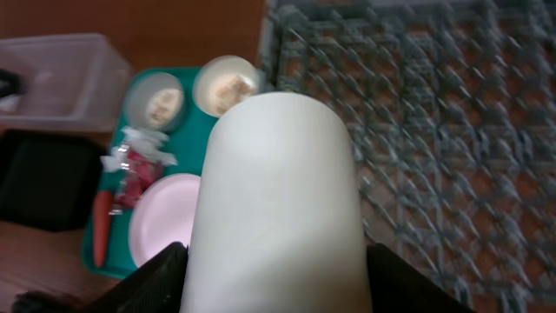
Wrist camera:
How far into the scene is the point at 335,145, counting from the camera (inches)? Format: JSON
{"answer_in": 4.0}
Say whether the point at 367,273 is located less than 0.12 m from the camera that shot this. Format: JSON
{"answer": true}
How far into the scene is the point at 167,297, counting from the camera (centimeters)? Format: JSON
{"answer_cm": 8.0}
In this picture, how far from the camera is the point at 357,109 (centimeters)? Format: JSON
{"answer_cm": 47.0}
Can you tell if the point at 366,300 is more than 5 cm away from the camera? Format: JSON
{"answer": true}
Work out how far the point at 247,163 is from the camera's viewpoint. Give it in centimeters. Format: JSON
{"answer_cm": 9.2}
